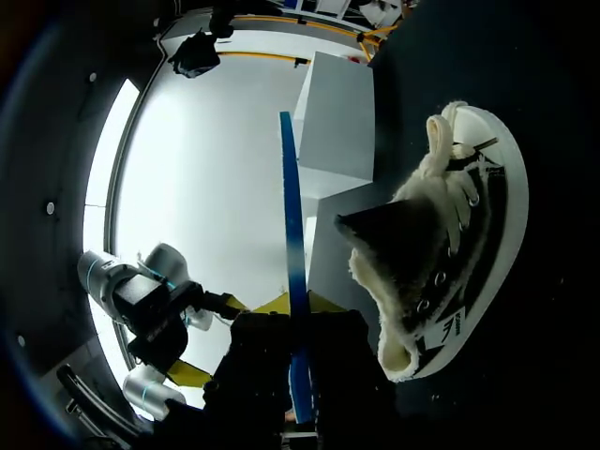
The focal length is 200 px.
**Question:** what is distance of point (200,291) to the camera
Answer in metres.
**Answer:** 0.221

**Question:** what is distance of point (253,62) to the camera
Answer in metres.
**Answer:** 1.436

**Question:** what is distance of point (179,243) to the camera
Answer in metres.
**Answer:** 1.435

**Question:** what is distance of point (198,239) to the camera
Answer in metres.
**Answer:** 1.461

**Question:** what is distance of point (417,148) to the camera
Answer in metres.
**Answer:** 0.220

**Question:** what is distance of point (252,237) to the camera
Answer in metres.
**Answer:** 1.532

